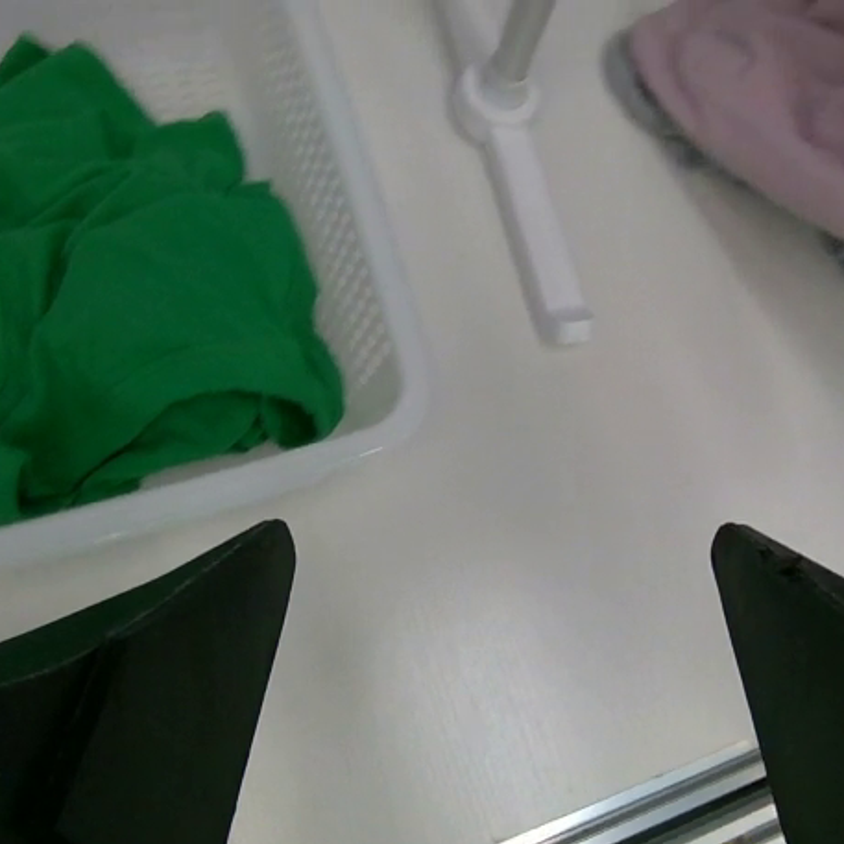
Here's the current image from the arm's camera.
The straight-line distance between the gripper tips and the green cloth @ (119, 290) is 29 centimetres.
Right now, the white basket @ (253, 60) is 42 centimetres from the gripper tips.
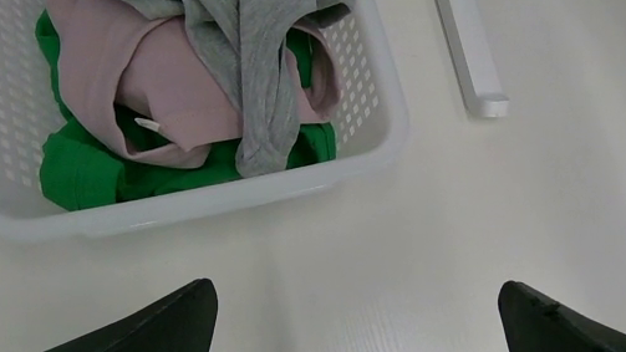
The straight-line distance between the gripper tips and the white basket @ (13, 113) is 29 centimetres.
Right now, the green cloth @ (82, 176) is 23 centimetres from the gripper tips.
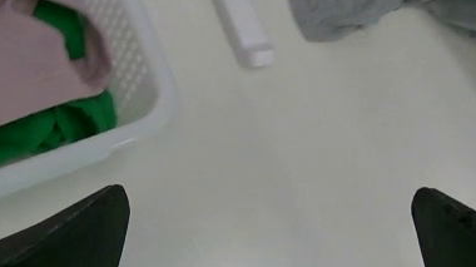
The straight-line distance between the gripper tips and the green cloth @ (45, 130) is 28 centimetres.
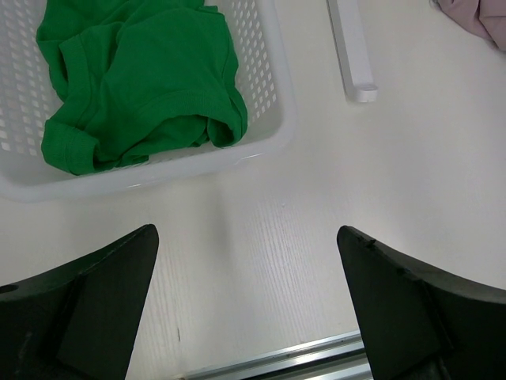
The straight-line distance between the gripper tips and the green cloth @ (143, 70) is 22 centimetres.
